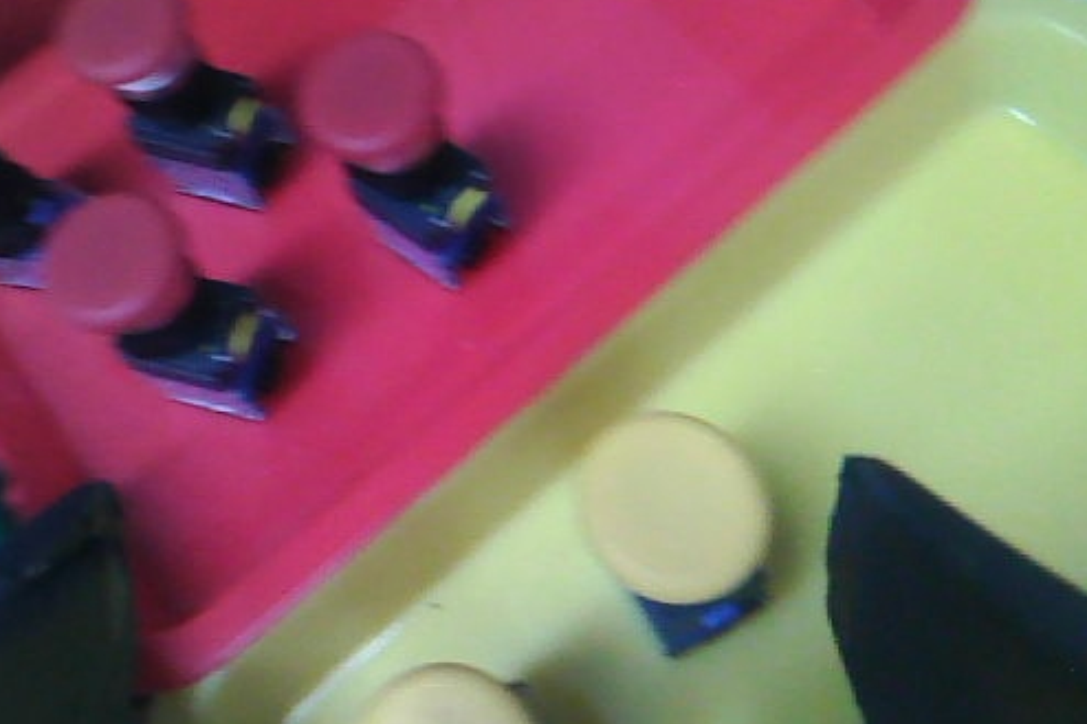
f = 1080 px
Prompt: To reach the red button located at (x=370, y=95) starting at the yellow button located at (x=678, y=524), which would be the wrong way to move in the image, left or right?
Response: Right.

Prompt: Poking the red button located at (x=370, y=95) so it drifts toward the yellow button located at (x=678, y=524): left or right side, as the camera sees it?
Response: Left.

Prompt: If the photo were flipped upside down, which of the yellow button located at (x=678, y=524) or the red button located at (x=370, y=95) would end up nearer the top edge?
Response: The yellow button.

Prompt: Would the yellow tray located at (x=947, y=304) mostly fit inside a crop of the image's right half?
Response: Yes.

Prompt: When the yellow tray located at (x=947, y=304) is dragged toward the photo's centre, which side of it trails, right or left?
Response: Right.

